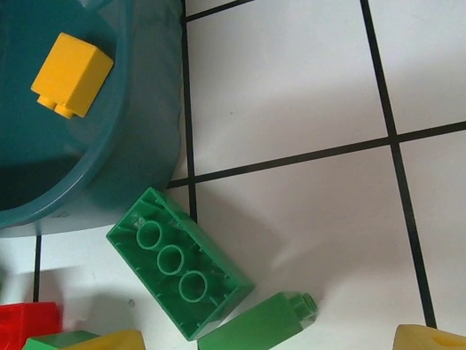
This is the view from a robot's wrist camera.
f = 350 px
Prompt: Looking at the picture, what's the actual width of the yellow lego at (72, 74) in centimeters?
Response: 3.4 centimeters

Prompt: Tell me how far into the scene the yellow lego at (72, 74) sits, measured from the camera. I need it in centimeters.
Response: 19.6 centimeters

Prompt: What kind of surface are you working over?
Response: White tiles with dark grout lines

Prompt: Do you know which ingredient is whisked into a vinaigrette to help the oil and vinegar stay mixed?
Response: Mustard

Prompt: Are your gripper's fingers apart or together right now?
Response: Apart, so it's open

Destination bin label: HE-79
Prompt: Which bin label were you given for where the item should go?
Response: The destination bin label is HE-79.

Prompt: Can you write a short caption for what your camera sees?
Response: Colourful toy bricks lie in and around a teal plastic bin.

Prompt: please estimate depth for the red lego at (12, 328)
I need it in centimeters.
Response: 16.7 centimeters

